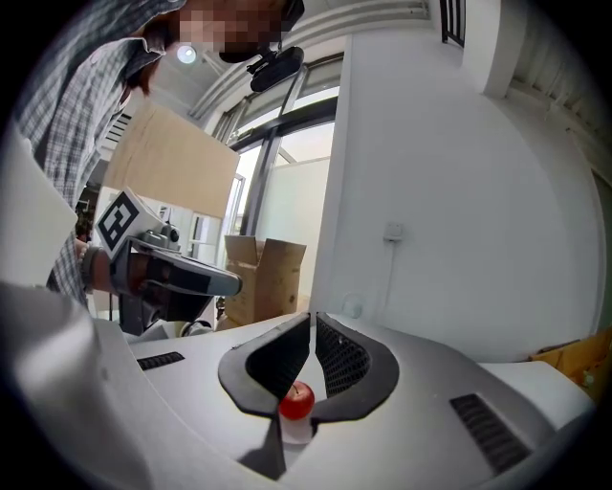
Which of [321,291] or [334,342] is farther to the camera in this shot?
[321,291]

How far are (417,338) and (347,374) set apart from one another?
0.708m

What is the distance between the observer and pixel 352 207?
2.372 feet

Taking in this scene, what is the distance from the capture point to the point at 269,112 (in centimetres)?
179.8

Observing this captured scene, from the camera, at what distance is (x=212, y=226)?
117.5 centimetres

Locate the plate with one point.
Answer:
(294,431)

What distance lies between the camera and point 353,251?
0.698 metres

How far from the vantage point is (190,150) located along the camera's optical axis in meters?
0.820

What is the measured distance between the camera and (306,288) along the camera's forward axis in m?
1.057

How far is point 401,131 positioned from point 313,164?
2.655ft

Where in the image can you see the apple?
[297,401]

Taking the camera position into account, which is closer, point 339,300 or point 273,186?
point 339,300

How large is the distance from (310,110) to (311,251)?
4.953 ft

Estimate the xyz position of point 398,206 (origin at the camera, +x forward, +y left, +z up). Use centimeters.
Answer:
(61.3, -41.3, 18.2)

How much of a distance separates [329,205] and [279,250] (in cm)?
35.8

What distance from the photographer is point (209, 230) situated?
1168mm

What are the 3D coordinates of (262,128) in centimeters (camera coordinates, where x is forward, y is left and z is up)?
(160.0, 65.6, 157.2)

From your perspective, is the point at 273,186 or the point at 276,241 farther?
the point at 273,186

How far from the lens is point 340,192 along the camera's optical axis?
0.742 meters
